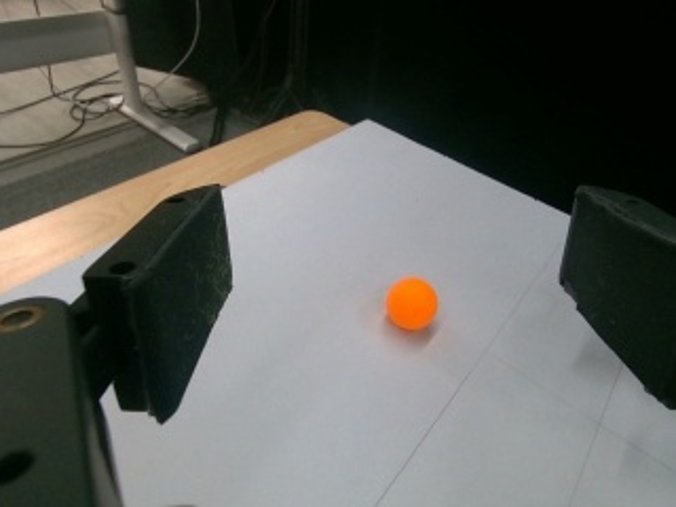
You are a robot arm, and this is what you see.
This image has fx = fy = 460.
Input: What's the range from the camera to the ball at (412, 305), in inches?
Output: 13.3
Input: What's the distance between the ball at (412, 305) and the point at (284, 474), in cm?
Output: 14.3
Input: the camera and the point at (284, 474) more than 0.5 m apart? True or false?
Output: False
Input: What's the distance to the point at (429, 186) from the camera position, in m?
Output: 0.525
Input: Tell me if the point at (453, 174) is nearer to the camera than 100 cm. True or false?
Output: True
